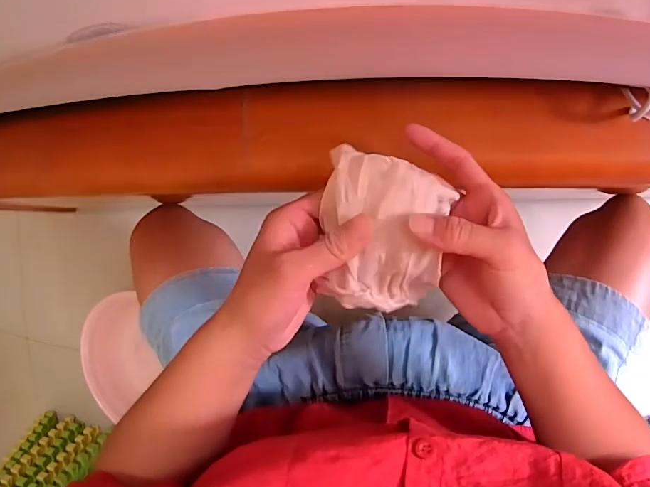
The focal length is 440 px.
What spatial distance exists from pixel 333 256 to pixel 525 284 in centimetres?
11.3

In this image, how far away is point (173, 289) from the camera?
514 millimetres

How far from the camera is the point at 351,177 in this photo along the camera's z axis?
0.260 metres

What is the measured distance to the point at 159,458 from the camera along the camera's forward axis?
0.841ft

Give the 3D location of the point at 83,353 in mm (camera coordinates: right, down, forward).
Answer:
(-514, 245, 809)

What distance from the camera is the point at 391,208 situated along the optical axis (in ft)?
0.829

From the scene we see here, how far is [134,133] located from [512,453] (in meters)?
0.396

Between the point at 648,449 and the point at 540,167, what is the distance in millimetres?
256

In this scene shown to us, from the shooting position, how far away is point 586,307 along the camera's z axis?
423mm

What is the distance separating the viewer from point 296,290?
249mm

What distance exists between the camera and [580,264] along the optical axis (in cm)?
45.8

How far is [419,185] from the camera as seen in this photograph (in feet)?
0.835

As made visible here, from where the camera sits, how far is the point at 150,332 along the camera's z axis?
0.517 m

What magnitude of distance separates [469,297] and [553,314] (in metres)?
0.056

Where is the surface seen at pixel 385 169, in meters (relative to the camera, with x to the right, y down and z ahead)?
(0.036, -0.044, 0.254)

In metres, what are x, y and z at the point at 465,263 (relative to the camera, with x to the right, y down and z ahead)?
(0.094, 0.015, 0.285)
